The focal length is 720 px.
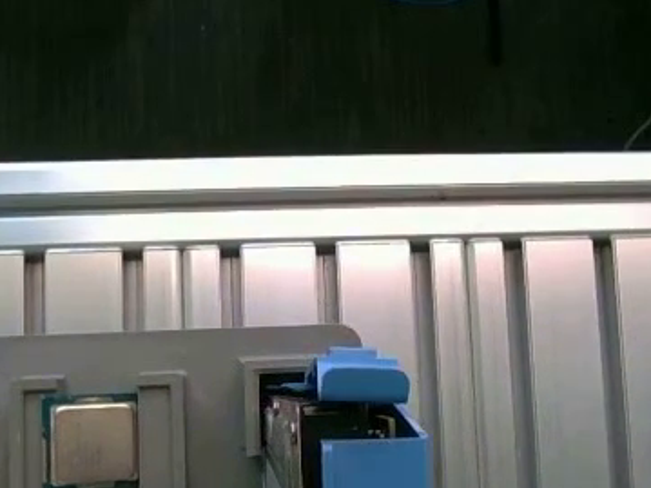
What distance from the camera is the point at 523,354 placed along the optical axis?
0.301m

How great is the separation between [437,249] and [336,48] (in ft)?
3.112

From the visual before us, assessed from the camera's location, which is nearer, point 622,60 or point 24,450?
point 24,450

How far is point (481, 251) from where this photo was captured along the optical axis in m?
0.306

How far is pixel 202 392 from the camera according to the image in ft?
0.900

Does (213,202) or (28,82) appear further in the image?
(28,82)

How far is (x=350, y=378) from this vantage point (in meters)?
0.131

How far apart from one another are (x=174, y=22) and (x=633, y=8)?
2.520 feet

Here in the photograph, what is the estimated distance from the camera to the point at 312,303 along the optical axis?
0.960 ft

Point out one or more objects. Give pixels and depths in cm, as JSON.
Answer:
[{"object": "processor", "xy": [91, 439], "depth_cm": 25.8}]

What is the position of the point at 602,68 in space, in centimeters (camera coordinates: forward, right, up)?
(124.1, 46.2, 29.0)

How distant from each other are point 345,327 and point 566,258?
0.331 ft

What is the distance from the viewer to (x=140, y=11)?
1.181 meters

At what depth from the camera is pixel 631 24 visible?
1262 mm

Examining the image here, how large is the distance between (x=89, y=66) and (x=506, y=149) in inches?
26.82

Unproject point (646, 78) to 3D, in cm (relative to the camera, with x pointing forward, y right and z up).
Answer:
(124.6, 53.7, 27.3)

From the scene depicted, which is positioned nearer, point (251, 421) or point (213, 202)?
point (251, 421)

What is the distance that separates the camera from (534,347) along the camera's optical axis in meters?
0.300
